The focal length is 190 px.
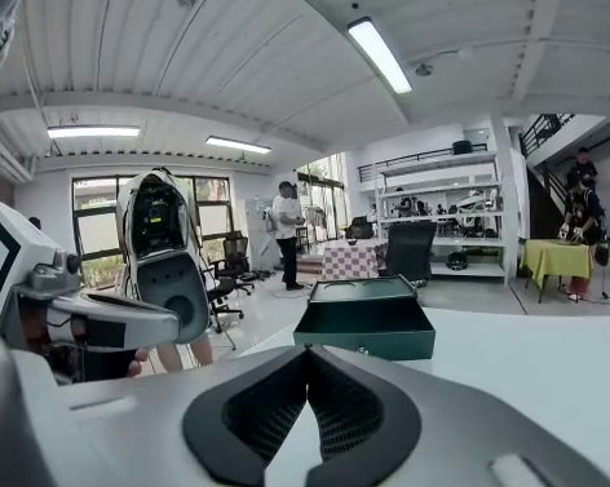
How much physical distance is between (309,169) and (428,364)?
5.616 meters

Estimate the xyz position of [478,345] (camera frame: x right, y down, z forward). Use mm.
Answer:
(322, 186, 260)

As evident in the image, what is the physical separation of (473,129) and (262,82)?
895.7 cm

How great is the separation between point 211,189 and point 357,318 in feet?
17.195

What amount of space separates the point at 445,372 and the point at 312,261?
13.621 feet

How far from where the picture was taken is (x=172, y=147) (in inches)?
132.72

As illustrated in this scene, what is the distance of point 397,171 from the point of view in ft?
10.205

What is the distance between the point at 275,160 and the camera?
5.092 meters

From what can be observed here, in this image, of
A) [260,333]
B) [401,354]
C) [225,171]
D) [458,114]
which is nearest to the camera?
[401,354]

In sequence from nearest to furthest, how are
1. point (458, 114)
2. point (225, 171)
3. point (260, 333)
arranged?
point (260, 333) → point (458, 114) → point (225, 171)

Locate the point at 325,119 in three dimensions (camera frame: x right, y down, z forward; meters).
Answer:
(0.348, -2.232, 3.191)

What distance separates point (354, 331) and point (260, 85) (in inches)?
115.87

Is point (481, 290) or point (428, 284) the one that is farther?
point (428, 284)

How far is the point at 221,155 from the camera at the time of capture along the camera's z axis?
4.276 metres

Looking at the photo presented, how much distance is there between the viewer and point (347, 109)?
2.865m

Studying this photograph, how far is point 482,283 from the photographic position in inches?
88.43

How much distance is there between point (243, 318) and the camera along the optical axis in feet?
7.901

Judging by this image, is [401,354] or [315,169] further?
[315,169]

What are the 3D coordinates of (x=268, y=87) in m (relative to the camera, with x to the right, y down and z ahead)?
(-0.496, -2.086, 2.210)

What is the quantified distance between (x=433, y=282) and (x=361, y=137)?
312.3 centimetres

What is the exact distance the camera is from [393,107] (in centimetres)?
251.9

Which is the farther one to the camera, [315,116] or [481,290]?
[315,116]

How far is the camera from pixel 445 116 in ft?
8.563
